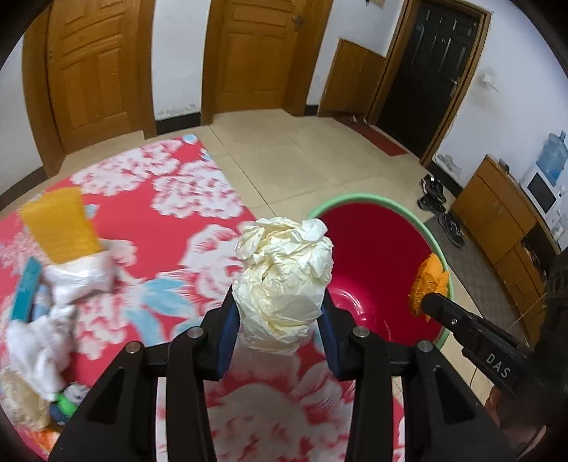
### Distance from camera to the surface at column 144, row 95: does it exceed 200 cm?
no

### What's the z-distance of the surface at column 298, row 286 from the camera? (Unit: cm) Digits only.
8.8

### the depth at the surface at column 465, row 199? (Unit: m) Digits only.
1.155

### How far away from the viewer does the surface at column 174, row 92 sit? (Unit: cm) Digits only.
113.4

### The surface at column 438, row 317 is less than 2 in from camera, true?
no

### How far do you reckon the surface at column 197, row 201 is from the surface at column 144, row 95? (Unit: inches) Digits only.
57.2

